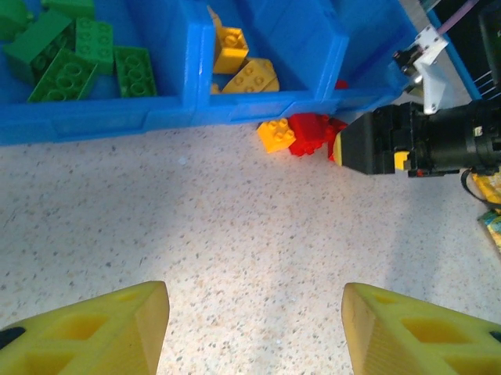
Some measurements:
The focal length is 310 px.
Operator: Set the gripper width for the yellow brick seen at (275,133): how wide is it in mm? Just the number.
Robot: 35
